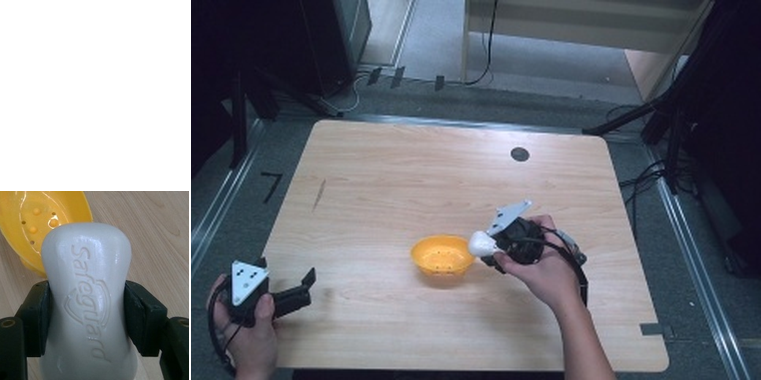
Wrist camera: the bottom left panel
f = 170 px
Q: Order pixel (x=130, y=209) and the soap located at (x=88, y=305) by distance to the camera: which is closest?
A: Of pixel (x=130, y=209) and the soap located at (x=88, y=305), the one in front from the camera's view is the soap located at (x=88, y=305).
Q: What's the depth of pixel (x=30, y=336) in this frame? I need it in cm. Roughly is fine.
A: Pixel (x=30, y=336) sits 6 centimeters from the camera.
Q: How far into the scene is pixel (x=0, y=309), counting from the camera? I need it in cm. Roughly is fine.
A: In this image, the depth of pixel (x=0, y=309) is roughly 16 centimeters.
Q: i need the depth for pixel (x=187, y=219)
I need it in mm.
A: The distance between the lens and pixel (x=187, y=219) is 229 millimeters.
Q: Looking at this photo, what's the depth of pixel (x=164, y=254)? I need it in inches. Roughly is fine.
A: The z-distance from the camera to pixel (x=164, y=254) is 8 inches.
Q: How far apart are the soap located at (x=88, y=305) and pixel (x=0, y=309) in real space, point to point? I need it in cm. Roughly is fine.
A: Measured in 3D, the distance from the soap located at (x=88, y=305) to pixel (x=0, y=309) is 13 centimeters.
